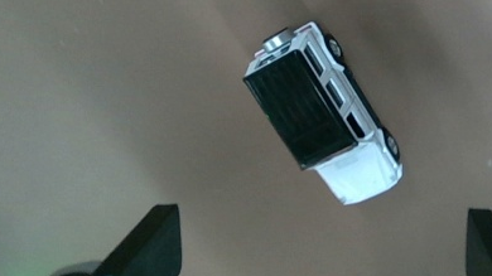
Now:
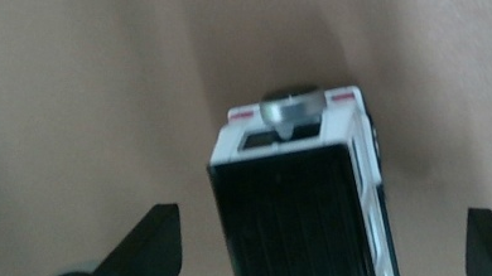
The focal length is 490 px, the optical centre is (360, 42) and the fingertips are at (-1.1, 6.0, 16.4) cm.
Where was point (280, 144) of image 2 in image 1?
[273, 58]
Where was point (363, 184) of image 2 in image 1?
[322, 67]
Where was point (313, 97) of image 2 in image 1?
[284, 33]
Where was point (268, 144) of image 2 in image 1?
[268, 60]
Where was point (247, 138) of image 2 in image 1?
[260, 62]
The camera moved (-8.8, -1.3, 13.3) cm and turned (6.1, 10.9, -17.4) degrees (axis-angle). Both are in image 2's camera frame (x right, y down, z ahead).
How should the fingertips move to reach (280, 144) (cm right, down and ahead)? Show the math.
Match in image 1: (273, 58)
Lens distortion: small
Without the rotation = (273, 58) rotated by (-6.1, -10.9, 17.4) degrees = (164, 69)
Parallax in x = 164 - 280 = -116 px
Pixels from centre = 164 - 360 = -196 px
Depth = (focal length * move right - pixels from centre * move ahead) / parallax = (490 * (-8.8) - (-196) * 13.3) / (-116) = (-4312 - (-2606.8)) / (-116) = -1705.2 / (-116) = 14.7 cm
Right of the camera = (x - centre x) * depth / focal length = (280 - 360) * 14.7 / 490 = -2.4 cm
Down from the camera = (y - centre y) * depth / focal length = (144 - 42) * 14.7 / 490 = 3.1 cm
Offset = (right, down, depth) - fingertips = (-2.4, 3.1, 14.7) - (-1.1, 6.0, 16.4) = (-1.3, -2.9, -1.7) cm
Would the fingertips close on that exact spot? no
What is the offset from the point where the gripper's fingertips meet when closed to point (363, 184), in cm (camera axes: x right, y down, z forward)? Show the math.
Match in image 1: (322, 67)
Lens distortion: small
Without the rotation = (322, 67) rotated by (-6.1, -10.9, 17.4) degrees = (212, 93)
Parallax in x = 212 - 363 = -151 px
Pixels from centre = 212 - 360 = -148 px
Depth = (focal length * move right - pixels from centre * move ahead) / parallax = (490 * (-8.8) - (-148) * 13.3) / (-151) = (-4312 - (-1968.4)) / (-151) = -2343.6 / (-151) = 15.5 cm
Right of the camera = (x - centre x) * depth / focal length = (363 - 360) * 15.5 / 490 = 0.1 cm
Down from the camera = (y - centre y) * depth / focal length = (184 - 42) * 15.5 / 490 = 4.5 cm
Offset = (right, down, depth) - fingertips = (0.1, 4.5, 15.5) - (-1.1, 6.0, 16.4) = (1.2, -1.5, -0.9) cm
Would the fingertips close on that exact spot? maybe
